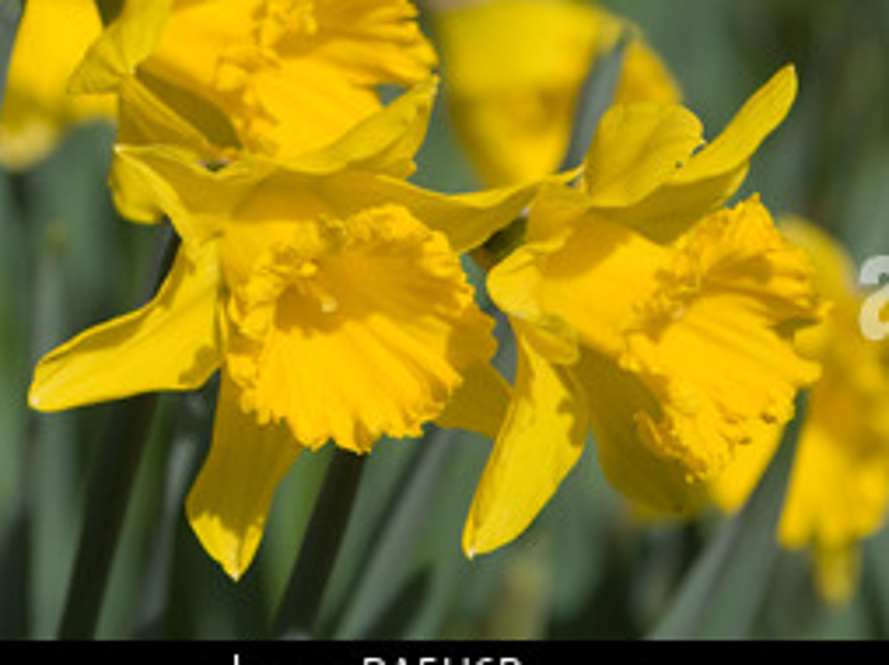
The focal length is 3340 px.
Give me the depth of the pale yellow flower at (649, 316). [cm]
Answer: 55.3 centimeters
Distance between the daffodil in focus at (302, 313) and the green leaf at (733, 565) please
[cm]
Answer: 12.5 centimeters
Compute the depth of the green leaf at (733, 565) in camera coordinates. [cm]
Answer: 64.0 centimeters
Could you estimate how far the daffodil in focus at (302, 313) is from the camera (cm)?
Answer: 56.4 centimeters
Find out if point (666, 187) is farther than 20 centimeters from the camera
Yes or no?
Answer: Yes
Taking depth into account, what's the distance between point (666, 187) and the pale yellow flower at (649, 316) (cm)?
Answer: 2.2 centimeters
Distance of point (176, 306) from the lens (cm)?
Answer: 55.9 centimeters
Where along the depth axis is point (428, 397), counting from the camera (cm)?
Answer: 55.1 centimeters
